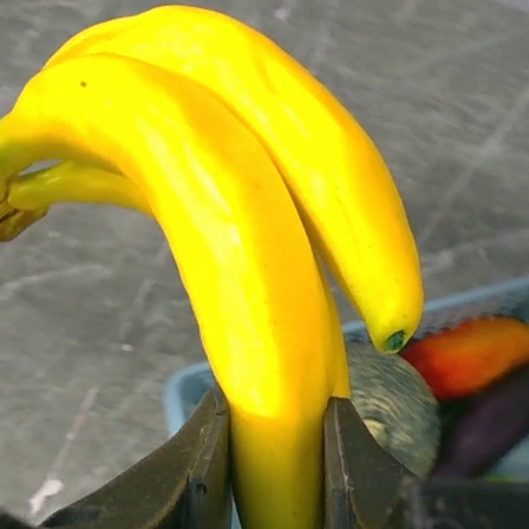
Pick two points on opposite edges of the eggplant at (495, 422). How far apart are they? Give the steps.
Actual span ≈ 4.4 cm
Edge pixels: (473, 398), (515, 444)
Span in pixels = √((515 - 473)² + (444 - 398)²) = 62 px
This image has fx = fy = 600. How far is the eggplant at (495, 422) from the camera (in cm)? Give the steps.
Distance = focal length × actual span / span in pixels = 600 × 4.4 / 62 = 42.6 cm
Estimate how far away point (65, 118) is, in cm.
16.1
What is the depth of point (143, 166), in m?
0.15
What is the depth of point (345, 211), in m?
0.15
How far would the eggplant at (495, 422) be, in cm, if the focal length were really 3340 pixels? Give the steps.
Distance = focal length × actual span / span in pixels = 3340 × 4.4 / 62 = 237.0 cm
